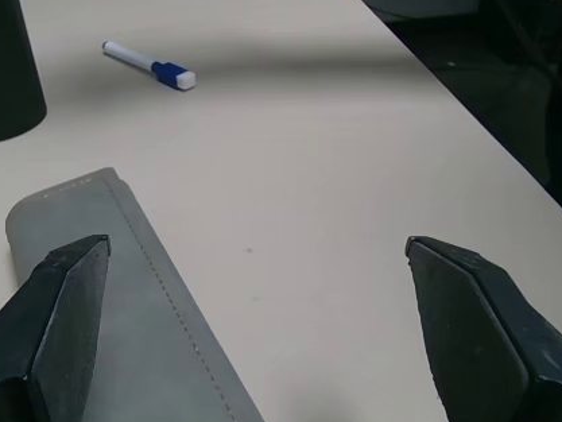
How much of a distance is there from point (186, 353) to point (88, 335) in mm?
62

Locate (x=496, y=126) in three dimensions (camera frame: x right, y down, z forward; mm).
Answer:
(792, -317, 2056)

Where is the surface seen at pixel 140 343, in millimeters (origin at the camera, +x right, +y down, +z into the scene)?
(-45, 42, 164)

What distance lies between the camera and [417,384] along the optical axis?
182 millimetres

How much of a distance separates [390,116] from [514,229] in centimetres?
10.9

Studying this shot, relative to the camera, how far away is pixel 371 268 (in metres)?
0.224

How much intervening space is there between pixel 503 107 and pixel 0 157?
7.109 feet

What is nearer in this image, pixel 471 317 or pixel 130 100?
pixel 471 317

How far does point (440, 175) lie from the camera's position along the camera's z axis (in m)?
0.274

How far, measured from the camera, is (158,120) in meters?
0.329

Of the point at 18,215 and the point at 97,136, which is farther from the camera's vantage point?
the point at 97,136

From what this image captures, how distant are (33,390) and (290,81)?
315mm

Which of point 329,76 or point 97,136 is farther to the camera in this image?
point 329,76

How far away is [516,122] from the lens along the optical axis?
2.076 metres

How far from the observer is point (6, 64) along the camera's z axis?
29.4 centimetres

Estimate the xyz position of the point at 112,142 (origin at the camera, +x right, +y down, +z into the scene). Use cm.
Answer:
(-10.2, -4.2, 31.1)

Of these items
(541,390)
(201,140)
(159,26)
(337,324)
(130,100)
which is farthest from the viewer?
(159,26)

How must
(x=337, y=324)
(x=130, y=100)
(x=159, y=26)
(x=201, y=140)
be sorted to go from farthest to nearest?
1. (x=159, y=26)
2. (x=130, y=100)
3. (x=201, y=140)
4. (x=337, y=324)

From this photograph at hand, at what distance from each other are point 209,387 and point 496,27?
9.218 feet

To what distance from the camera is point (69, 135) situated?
0.318 metres

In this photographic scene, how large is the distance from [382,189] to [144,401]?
16.1 cm

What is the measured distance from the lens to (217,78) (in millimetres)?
373

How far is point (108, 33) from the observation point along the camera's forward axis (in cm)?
45.4
